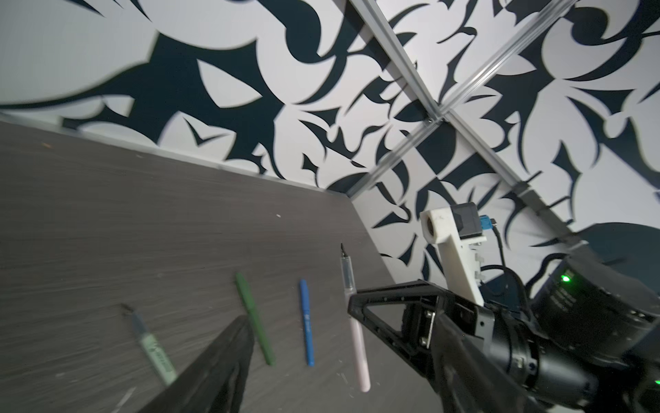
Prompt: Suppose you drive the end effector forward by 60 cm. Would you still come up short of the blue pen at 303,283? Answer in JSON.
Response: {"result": false}

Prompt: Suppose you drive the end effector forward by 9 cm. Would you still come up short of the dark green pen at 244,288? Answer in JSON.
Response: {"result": true}

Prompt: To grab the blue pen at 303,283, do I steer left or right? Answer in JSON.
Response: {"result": "left"}

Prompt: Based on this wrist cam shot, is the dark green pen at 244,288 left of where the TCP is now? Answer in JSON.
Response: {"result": true}

